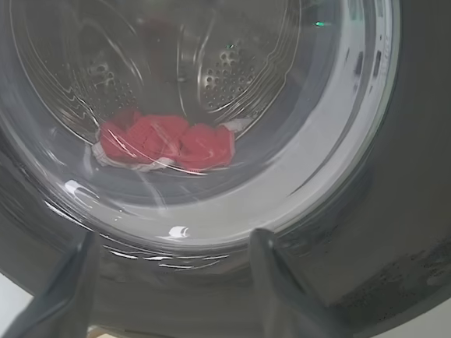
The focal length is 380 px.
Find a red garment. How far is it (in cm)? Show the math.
Location: (141, 139)
Edge pixels: (100, 132), (233, 149)
Size in the image = sqrt((233 - 100)**2 + (149 - 132)**2) = 134 px
Physical size ~ 15.4 cm
Depth = focal length * physical size / size in the image = 380 * 15.4 / 134 = 43.7 cm
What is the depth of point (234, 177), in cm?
42.1
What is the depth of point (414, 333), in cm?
69.4
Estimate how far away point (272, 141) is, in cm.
40.8
